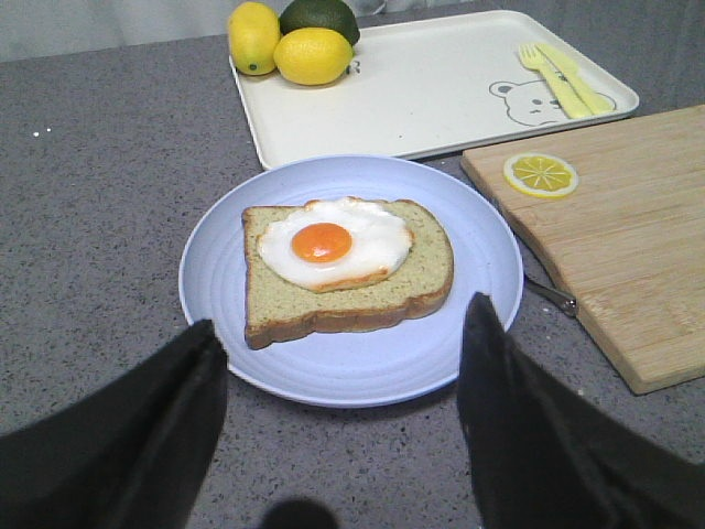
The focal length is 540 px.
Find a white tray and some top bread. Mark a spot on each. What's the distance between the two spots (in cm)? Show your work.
White tray: at (432, 87), depth ≈ 58.3 cm
Top bread: at (284, 311), depth ≈ 33.6 cm
Offset across the image ≈ 24.4 cm
Depth offset = 58.3 - 33.6 = 24.7 cm
Total distance = √(offset across the image² + depth offset²) = √(24.4² + 24.7²) = 34.7 cm
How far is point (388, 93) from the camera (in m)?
0.577
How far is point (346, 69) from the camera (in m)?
0.615
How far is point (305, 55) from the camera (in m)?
0.554
